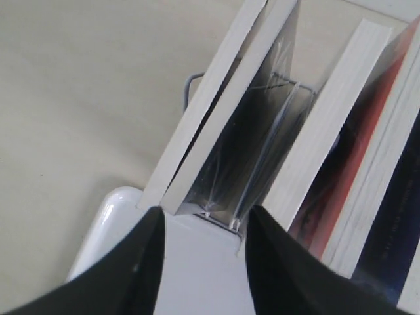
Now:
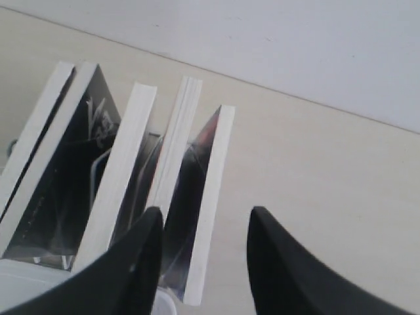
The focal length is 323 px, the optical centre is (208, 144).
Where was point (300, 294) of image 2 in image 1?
on the gripper
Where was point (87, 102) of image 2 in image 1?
[279, 43]
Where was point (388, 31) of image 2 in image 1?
out of view
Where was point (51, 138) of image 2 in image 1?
[237, 85]
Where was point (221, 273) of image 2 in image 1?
hidden
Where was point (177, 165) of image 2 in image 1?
[400, 143]
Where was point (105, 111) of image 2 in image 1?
[286, 58]
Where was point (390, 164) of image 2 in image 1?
out of view
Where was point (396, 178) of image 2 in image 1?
out of view
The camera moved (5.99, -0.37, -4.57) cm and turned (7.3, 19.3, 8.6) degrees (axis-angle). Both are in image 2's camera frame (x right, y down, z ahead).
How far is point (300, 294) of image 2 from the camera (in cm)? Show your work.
In image 1: it moves with the camera, so can't triangulate
Depth ≈ 6.7 cm
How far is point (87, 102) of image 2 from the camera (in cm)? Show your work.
In image 1: (279, 43)
Lens distortion: small
Corrected for the turn = (279, 43) rotated by (-7.3, -19.3, -8.6) degrees = (156, 87)
Disparity in x = 156 − 87 = 69 px
Pixels from centre = 156 − 208 = -52 px
Depth = (focal length × move right − pixels from centre × move ahead) / disparity = (323 × 5.99 − (-52) × (-4.57)) / 69 = (1934.77 − 237.64) / 69 = 1697.13 / 69 = 24.6 cm
